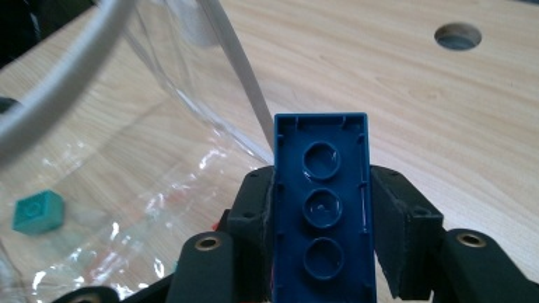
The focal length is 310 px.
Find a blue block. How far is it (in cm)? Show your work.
Pixel: (38, 219)
Opposite edges: (38, 194), (38, 233)
Size in pixels = 233 - 194 = 39 px
Real size ≈ 3.8 cm
Depth = focal length × real size / size in pixels = 310 × 3.8 / 39 = 30.2 cm
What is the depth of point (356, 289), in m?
0.09
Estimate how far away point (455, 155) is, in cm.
27.1
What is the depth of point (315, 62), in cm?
36.0
